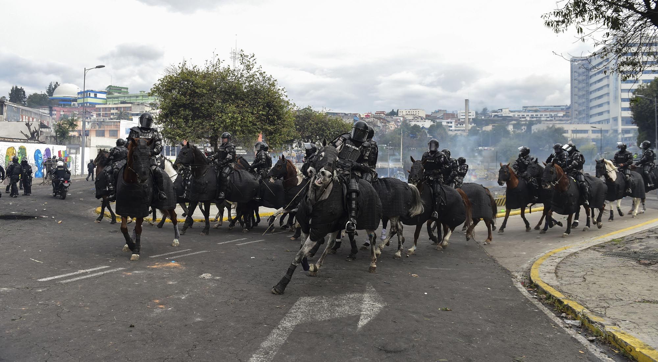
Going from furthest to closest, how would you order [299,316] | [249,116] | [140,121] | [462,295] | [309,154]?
1. [249,116]
2. [309,154]
3. [140,121]
4. [462,295]
5. [299,316]

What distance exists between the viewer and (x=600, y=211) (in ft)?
50.6

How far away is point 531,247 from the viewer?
12.4m

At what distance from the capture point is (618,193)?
16.8 m

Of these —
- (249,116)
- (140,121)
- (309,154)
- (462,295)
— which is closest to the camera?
(462,295)

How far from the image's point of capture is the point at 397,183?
10305 millimetres

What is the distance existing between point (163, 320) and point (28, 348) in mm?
1357

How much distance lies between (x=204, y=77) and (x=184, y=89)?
1.41 metres

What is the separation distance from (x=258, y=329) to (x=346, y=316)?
3.96 feet

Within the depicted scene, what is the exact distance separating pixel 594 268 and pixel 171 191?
28.9 ft

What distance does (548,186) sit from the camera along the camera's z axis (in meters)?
13.1

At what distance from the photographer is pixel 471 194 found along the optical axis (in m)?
13.1

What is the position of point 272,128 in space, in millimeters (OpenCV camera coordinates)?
(-3339, -3087, 27375)

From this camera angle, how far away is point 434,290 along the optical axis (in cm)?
764

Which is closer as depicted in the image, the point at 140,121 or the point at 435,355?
the point at 435,355

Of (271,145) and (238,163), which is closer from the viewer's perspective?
(238,163)

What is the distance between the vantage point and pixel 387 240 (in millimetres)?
10586

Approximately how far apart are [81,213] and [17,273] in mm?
10345

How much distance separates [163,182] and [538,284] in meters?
7.65

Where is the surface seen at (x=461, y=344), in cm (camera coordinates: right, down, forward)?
(146, 180, 513)

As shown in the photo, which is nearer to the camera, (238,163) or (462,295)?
(462,295)

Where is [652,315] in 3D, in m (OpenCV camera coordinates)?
(4.12, 1.71, 5.92)

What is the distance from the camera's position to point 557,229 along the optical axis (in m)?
15.6
